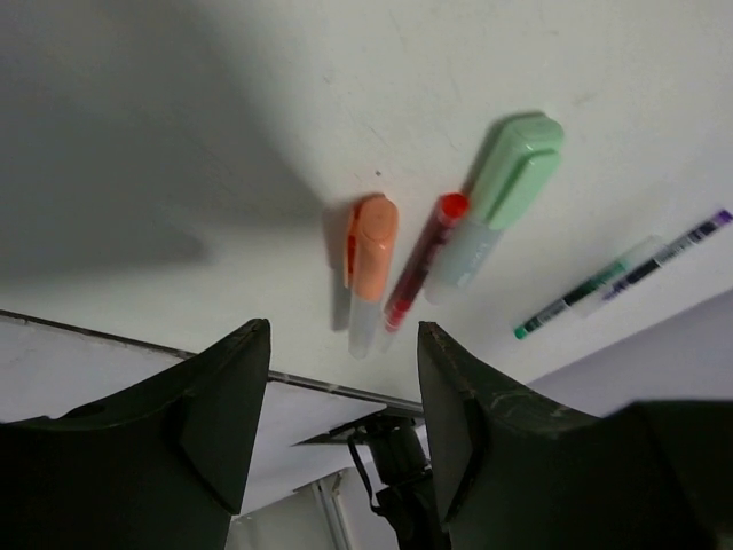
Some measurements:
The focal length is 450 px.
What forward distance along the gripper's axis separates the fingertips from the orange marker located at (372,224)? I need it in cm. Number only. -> 3.4
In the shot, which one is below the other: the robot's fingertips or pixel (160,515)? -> Pixel (160,515)
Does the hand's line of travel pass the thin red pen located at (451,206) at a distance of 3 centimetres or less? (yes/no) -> No
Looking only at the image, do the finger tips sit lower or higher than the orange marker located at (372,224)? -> Lower
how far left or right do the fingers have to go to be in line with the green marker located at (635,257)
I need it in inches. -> 8.3 right
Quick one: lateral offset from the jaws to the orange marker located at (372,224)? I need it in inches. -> 0.4 right
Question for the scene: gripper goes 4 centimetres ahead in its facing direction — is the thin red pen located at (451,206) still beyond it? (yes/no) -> Yes
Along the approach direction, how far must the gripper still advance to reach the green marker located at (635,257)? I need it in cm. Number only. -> 14.3
